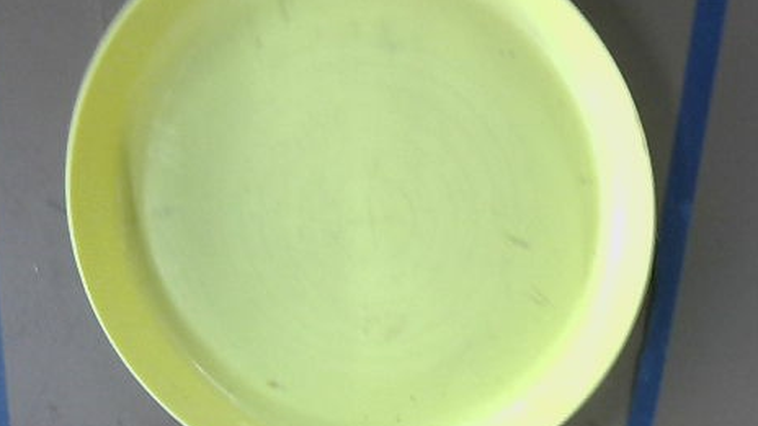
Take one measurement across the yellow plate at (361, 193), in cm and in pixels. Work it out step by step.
Actual size: about 18.4 cm
Opposite edges: (67, 204), (654, 204)
Size in the image = 654 - 67 = 587 px
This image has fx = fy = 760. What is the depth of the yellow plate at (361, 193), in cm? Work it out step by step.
Distance from the camera = focal length * actual size / size in the image = 760 * 18.4 / 587 = 23.8 cm
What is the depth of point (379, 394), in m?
0.27
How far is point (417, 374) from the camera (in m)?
0.27
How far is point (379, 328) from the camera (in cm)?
26.7
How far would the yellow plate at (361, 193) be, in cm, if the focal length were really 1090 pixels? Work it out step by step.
Distance from the camera = focal length * actual size / size in the image = 1090 * 18.4 / 587 = 34.2 cm
